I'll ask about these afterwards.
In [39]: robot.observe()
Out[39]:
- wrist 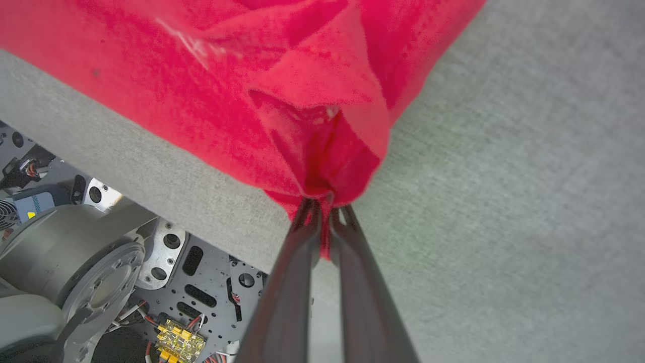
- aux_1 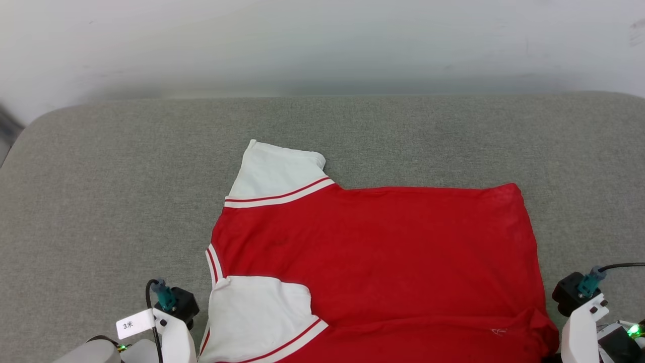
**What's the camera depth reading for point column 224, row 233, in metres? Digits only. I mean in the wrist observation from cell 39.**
0.137

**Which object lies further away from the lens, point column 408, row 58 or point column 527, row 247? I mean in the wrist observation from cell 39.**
point column 527, row 247

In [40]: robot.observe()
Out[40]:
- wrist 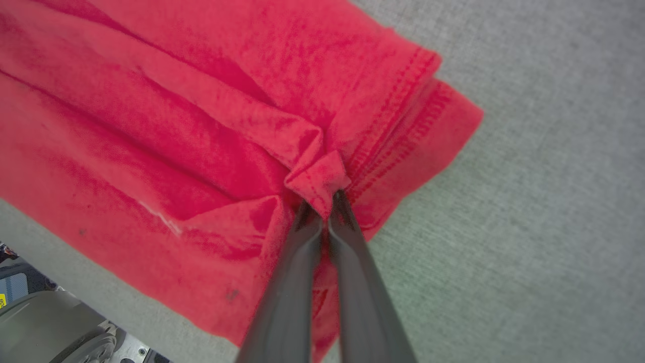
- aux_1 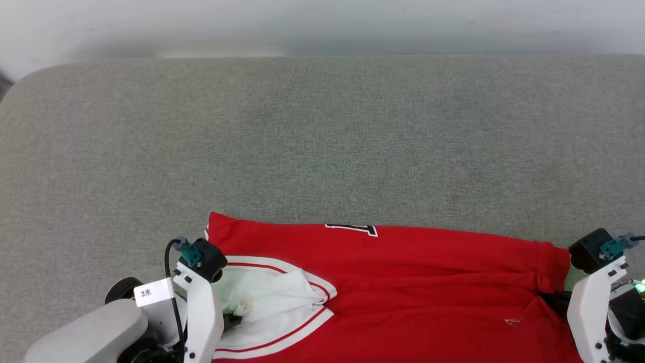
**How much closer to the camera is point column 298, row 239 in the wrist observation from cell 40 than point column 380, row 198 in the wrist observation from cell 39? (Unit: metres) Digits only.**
0.033

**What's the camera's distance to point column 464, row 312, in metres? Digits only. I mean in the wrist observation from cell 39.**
0.120

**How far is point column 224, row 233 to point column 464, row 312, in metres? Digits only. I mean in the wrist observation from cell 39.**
0.132

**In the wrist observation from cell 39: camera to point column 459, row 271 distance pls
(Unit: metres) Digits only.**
0.114

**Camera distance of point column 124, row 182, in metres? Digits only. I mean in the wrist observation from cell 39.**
0.136

